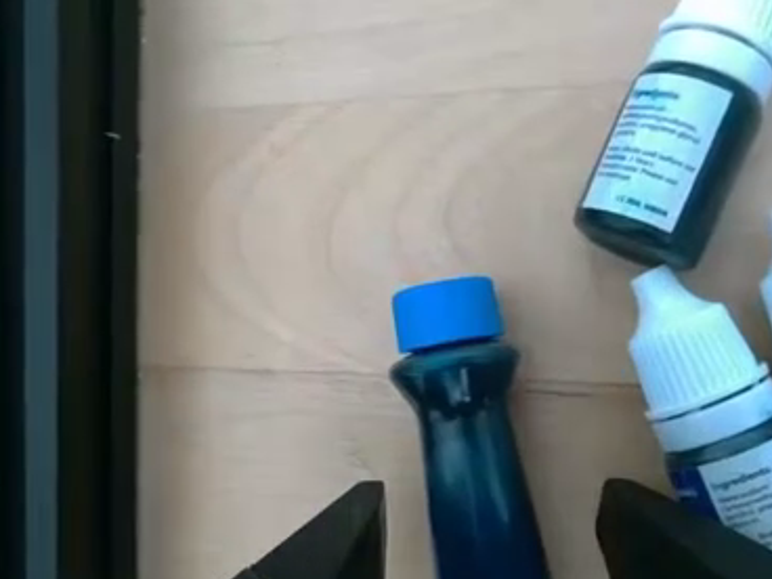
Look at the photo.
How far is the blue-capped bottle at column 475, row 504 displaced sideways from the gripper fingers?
Left 3 mm
